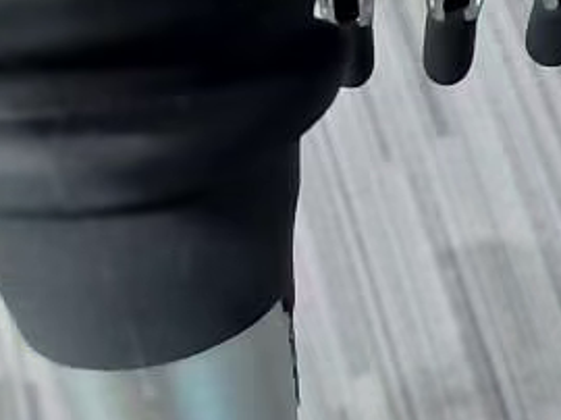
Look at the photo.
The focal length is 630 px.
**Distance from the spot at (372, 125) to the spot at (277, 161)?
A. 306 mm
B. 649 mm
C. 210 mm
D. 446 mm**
B

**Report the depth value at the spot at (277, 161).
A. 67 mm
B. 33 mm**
A

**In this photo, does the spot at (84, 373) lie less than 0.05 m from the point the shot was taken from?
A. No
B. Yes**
A

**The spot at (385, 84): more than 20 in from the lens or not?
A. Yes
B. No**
A

